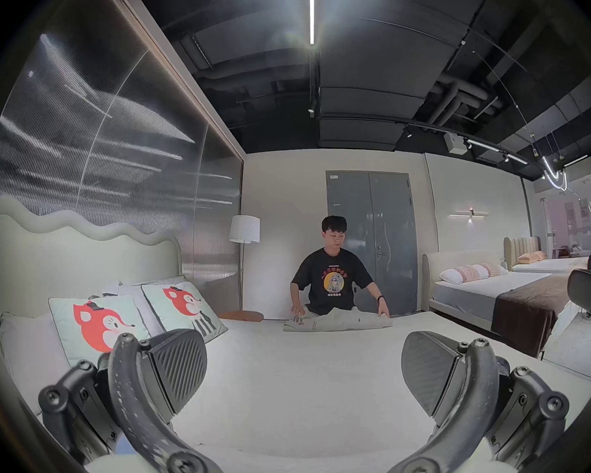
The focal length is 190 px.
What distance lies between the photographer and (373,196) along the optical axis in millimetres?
2835

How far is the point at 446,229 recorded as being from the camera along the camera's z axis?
8.554 ft

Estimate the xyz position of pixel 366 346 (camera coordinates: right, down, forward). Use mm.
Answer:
(340, 536, 783)

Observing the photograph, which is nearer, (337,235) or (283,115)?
(337,235)

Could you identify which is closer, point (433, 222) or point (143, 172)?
point (143, 172)

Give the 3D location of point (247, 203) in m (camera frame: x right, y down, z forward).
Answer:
(-0.779, -0.530, 3.019)

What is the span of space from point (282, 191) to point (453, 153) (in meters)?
3.532

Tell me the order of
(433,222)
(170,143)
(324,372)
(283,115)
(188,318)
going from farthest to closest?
(283,115) > (433,222) > (170,143) > (188,318) > (324,372)

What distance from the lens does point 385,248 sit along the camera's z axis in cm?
272.8

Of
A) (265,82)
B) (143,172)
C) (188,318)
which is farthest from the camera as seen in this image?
(265,82)

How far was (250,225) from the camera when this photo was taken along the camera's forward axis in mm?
2167

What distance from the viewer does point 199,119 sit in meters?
1.715

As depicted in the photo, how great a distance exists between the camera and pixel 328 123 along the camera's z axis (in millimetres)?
2375

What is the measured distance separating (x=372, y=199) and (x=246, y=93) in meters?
2.807

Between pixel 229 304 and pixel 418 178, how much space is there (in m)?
3.582

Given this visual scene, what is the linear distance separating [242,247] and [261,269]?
45.1cm

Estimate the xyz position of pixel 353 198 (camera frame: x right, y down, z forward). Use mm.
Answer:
(908, -607, 2866)

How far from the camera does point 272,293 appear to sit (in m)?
2.767

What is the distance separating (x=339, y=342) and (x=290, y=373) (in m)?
0.357

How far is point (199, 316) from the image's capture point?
89.6 cm

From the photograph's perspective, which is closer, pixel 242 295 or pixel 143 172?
pixel 143 172

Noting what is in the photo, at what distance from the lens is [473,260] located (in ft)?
7.481

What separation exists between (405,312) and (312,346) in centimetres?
251.0
